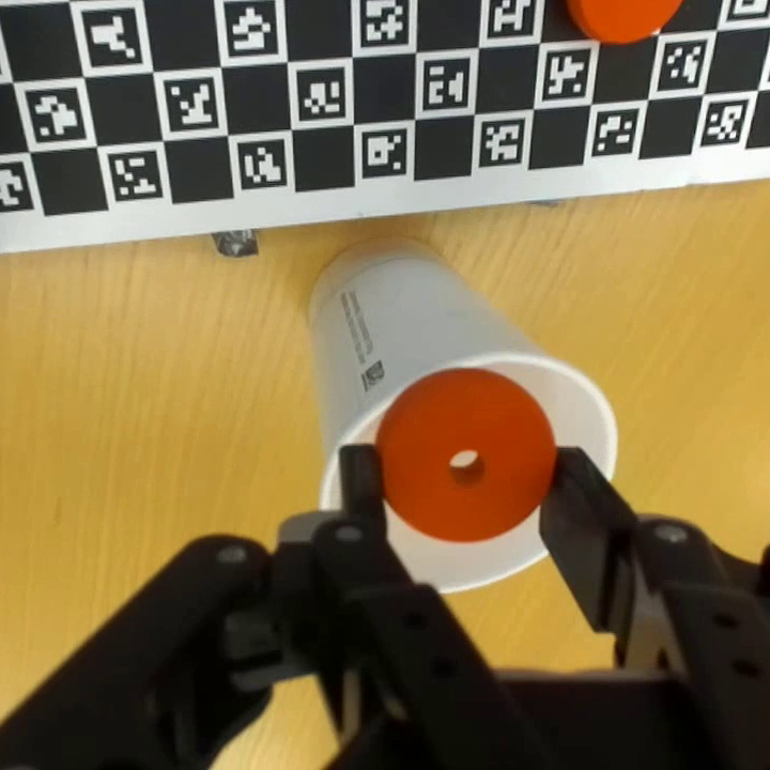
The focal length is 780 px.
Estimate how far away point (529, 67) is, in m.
0.249
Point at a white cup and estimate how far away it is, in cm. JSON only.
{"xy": [383, 320], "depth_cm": 23.5}
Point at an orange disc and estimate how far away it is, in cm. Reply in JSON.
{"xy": [466, 406], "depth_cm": 16.6}
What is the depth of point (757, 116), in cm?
27.0
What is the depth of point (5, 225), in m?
0.246
